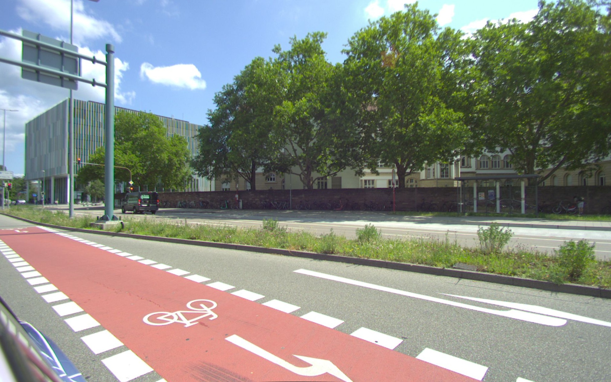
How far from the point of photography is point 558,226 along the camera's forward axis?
15.1m

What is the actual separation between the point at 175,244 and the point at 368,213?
21.3 meters

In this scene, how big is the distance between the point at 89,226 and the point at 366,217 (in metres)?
16.5

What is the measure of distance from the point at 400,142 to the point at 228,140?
701 inches

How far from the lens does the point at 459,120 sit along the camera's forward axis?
2464 centimetres

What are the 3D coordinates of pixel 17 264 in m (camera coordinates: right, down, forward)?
(-6.21, 1.58, 6.95)

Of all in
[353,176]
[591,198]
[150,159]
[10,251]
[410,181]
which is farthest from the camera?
[410,181]

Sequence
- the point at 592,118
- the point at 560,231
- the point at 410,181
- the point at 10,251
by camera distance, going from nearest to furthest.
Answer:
1. the point at 10,251
2. the point at 560,231
3. the point at 592,118
4. the point at 410,181

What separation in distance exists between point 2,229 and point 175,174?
140 ft

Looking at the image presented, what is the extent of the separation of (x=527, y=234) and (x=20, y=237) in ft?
65.4

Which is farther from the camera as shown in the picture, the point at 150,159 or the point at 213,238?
the point at 150,159

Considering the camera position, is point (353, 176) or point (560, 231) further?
point (353, 176)

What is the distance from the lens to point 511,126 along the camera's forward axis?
27.0 meters

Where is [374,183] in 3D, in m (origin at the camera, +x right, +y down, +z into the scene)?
(13.84, -1.11, 59.40)

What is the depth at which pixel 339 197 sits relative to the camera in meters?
32.8

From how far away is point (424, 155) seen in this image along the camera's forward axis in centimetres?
2455

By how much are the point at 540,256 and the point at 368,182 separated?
57.6 m

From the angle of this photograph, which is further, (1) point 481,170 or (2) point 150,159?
(1) point 481,170

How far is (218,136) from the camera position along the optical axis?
115 ft

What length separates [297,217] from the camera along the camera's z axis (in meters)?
26.4

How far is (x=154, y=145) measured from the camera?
49818 mm

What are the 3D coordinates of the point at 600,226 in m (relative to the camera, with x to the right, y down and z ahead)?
(13.30, 1.56, 14.07)

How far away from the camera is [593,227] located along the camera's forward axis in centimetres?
1422
